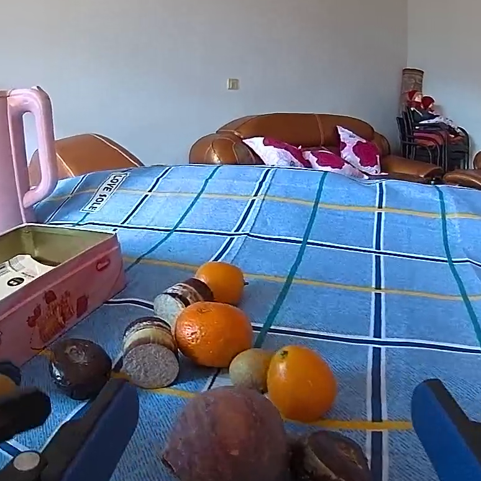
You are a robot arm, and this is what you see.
Input: To separate the larger brown-purple round fruit near (x=225, y=450) from the dark round fruit near (x=329, y=464) by inserting the gripper between them, on which side of the dark round fruit near (x=329, y=464) does it enter in the image, left or right?
[A] left [B] right
Output: A
Input: If something is placed just left of the small orange fruit near (x=211, y=332) in the picture, is it on the side of the small orange fruit near (x=211, y=332) that faces the dark round fruit near (x=329, y=464)?
[A] no [B] yes
Output: A
Input: Using a depth slice that isolates whichever of the larger brown-purple round fruit near (x=225, y=450) and the small orange fruit near (x=211, y=332) is nearer, would the slice contain the small orange fruit near (x=211, y=332)?
[A] no [B] yes
Output: A
